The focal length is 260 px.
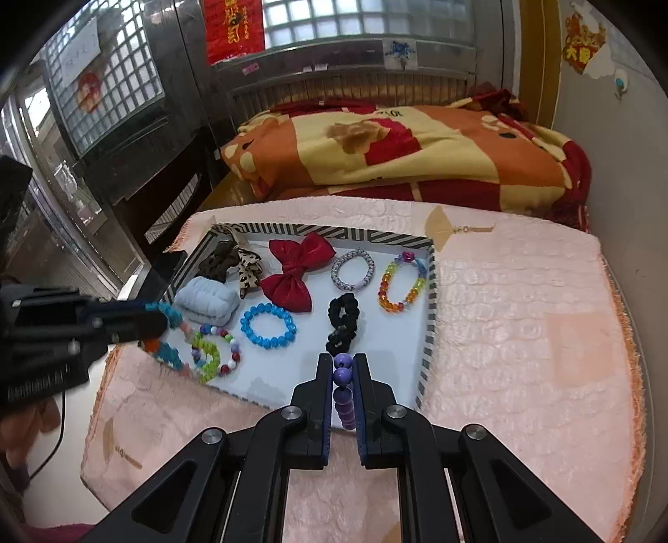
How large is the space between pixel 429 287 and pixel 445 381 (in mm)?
100

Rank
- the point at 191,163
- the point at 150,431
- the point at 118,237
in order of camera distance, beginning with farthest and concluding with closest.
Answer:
the point at 118,237
the point at 191,163
the point at 150,431

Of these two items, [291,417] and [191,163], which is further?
[191,163]

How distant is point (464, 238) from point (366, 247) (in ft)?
0.466

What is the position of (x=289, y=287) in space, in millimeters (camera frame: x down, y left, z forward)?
(-10, 55, 296)

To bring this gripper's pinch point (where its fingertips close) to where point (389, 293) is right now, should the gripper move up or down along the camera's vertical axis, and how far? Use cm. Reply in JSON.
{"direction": "up", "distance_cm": 3.9}

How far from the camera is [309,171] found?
0.357 m

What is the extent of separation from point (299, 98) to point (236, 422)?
2.250 ft

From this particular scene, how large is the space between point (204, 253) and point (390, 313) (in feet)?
0.926

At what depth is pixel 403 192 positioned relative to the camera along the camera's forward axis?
365mm

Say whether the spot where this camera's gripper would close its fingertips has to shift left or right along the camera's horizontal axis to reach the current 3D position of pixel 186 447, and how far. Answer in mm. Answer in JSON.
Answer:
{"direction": "left", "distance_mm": 46}

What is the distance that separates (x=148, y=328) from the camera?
0.404 ft

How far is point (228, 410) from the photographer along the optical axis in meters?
0.231

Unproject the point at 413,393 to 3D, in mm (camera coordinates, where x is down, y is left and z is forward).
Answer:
(87, -69, 212)

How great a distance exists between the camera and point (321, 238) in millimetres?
321

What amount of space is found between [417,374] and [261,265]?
22.2 centimetres

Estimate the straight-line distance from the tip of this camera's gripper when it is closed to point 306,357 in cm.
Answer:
13.5

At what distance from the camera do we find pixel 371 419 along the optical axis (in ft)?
0.254

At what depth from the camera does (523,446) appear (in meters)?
0.169

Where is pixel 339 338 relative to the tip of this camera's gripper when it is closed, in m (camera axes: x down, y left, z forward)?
(0.004, -0.001, 0.116)

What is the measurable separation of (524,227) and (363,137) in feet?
0.922

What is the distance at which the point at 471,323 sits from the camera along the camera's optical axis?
257 millimetres

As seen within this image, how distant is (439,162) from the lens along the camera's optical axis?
30.3 centimetres

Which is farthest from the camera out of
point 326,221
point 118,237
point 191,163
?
point 118,237

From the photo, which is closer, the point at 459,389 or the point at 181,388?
the point at 459,389

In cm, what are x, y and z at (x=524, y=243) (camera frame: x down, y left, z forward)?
(-7.7, -27.7, 30.0)
